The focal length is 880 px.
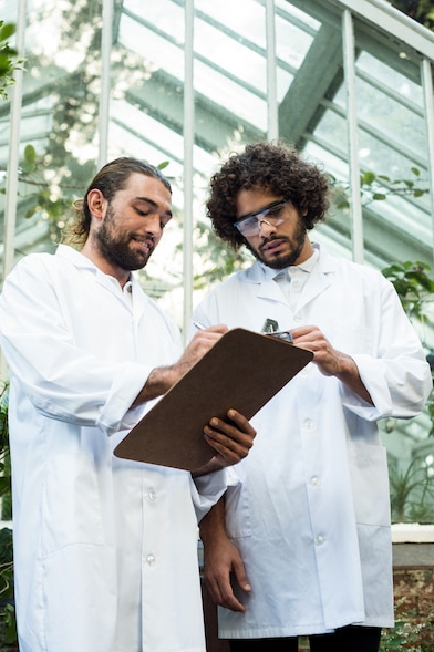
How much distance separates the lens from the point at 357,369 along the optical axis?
239 centimetres

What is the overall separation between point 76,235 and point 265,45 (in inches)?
85.1

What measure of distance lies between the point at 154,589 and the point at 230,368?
56 cm

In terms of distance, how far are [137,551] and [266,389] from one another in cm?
49

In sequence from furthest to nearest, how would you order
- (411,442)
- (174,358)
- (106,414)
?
(411,442)
(174,358)
(106,414)

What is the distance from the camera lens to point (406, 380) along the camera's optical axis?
2.46 metres

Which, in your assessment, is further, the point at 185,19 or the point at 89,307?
the point at 185,19

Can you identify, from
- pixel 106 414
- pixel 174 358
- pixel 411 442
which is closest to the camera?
pixel 106 414

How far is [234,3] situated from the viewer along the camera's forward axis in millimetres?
4533

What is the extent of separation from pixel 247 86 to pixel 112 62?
690 millimetres

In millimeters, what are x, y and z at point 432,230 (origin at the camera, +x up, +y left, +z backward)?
(485, -1098, -4478)

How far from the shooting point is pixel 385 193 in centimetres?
449

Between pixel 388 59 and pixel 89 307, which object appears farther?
pixel 388 59

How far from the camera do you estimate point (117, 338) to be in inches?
92.9

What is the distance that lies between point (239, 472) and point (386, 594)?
53cm

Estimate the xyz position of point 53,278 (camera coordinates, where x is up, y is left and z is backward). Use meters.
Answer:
(0.13, 0.43, -2.33)

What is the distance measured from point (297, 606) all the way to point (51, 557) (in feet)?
2.39

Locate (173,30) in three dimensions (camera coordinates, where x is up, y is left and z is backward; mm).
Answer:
(1507, 223, -4473)

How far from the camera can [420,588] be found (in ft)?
12.4

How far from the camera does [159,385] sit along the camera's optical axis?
2103 mm

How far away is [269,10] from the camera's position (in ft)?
14.9

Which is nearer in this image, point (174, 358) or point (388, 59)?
point (174, 358)

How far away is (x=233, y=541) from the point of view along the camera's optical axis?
98.6 inches
